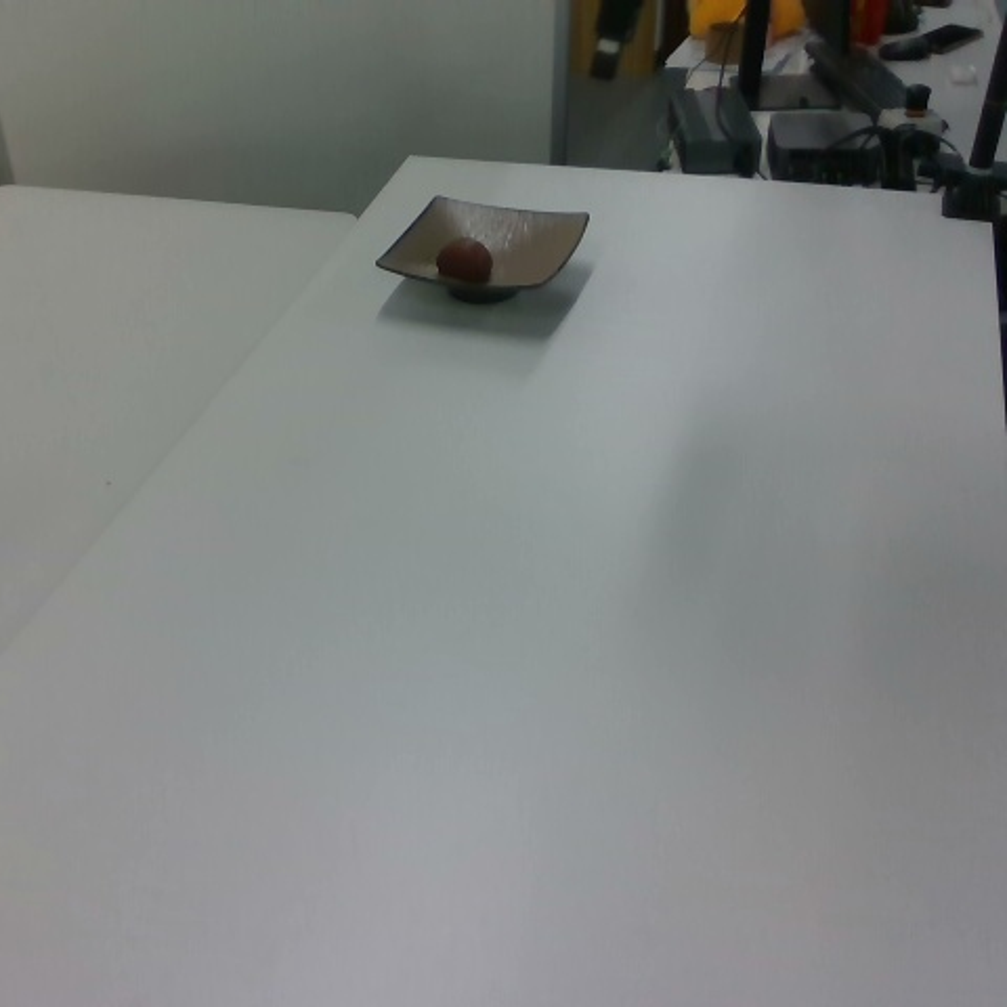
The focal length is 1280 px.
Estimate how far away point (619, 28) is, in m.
1.04
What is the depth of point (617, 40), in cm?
106.3
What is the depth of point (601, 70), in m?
1.08
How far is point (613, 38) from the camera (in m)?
1.06
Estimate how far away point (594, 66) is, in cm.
109.0
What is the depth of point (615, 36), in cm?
104.8
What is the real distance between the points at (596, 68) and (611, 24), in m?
0.05
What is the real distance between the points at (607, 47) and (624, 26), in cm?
3.5
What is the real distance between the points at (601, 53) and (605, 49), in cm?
0.5
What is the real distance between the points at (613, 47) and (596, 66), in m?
0.02
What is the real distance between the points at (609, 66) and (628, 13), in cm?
5.4
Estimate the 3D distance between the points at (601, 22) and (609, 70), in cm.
4.9
